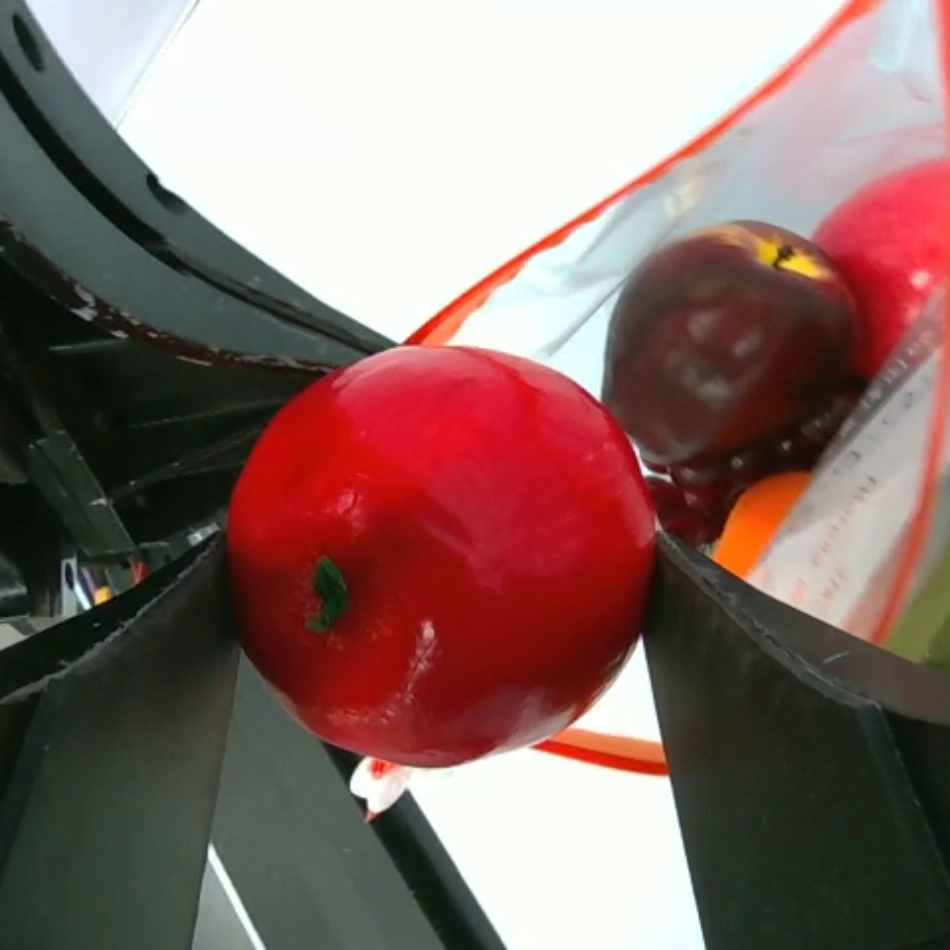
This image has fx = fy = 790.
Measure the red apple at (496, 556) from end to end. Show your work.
Real span ≈ 7.1 cm
Edge pixels: (228, 556), (652, 556)
Span in the image = 652 − 228 = 424 px
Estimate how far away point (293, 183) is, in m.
0.50
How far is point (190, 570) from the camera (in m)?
0.12
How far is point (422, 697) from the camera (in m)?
0.12
